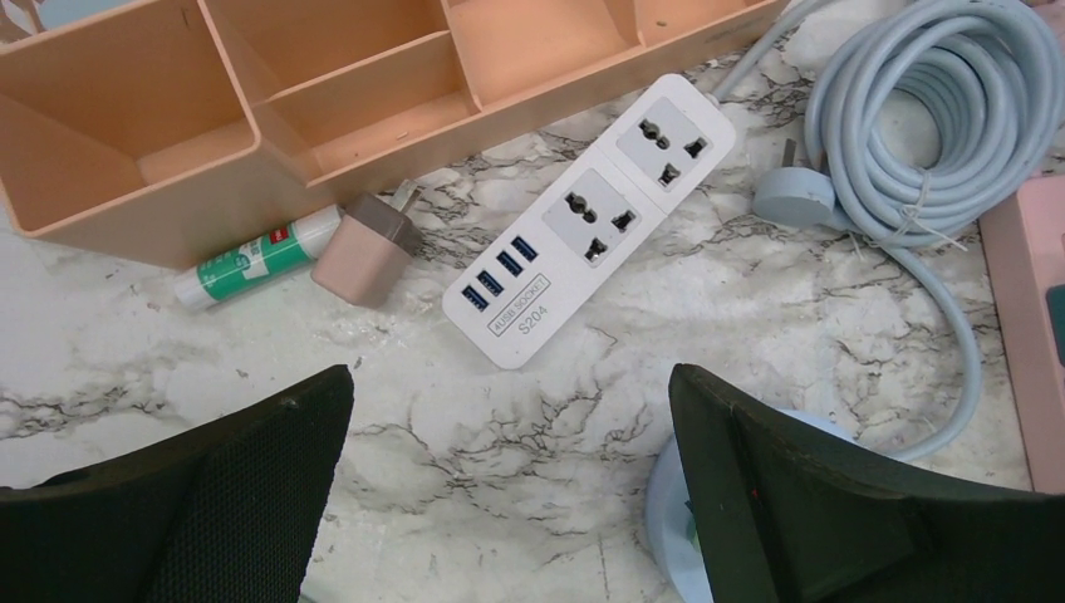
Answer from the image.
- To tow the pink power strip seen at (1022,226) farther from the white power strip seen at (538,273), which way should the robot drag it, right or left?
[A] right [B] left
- A
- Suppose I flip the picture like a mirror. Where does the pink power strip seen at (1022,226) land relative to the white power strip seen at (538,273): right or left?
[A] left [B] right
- A
